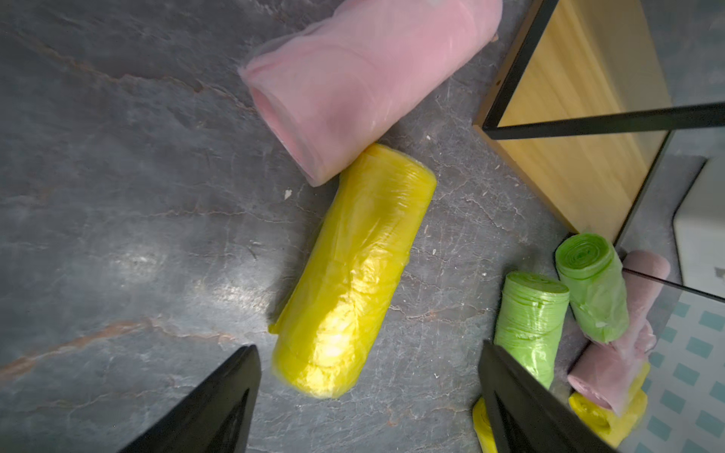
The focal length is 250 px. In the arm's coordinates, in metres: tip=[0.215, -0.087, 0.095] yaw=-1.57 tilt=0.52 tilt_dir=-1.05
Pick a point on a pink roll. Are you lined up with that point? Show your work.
Pink roll: at (365, 78)
Spot straight below the gripper: (330, 306)
Error right in the picture ≈ 0.018 m
Error up in the picture ≈ 0.103 m
Picture right, in the arm's axes = (cos(yaw), sin(yaw)) = (cos(-1.57), sin(-1.57)) = (0.001, -1.000)
Picture up, in the arm's axes = (-sin(yaw), cos(yaw)) = (1.000, 0.001)
Move = error right × picture right + error up × picture up = 0.018 × (0.001, -1.000) + 0.103 × (1.000, 0.001) = (0.103, -0.018) m
New position = tip + move = (0.215, -0.087) + (0.103, -0.018) = (0.318, -0.105) m
Length of the move = √(0.103² + (-0.018)²) = 0.105 m
Lined up (within 0.02 m)? 0.105 ≥ 0.02, so no
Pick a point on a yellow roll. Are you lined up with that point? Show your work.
Yellow roll: at (353, 274)
Spot straight below the gripper: (330, 306)
Error right in the picture ≈ 0.013 m
Error up in the picture ≈ 0.015 m
Picture right, in the arm's axes = (cos(yaw), sin(yaw)) = (cos(-1.57), sin(-1.57)) = (0.001, -1.000)
Picture up, in the arm's axes = (-sin(yaw), cos(yaw)) = (1.000, 0.001)
Move = error right × picture right + error up × picture up = 0.013 × (0.001, -1.000) + 0.015 × (1.000, 0.001) = (0.015, -0.013) m
New position = tip + move = (0.215, -0.087) + (0.015, -0.013) = (0.230, -0.100) m
Length of the move = √(0.015² + (-0.013)²) = 0.01985 m
Lined up (within 0.02 m)? 0.01985 < 0.02, so yes
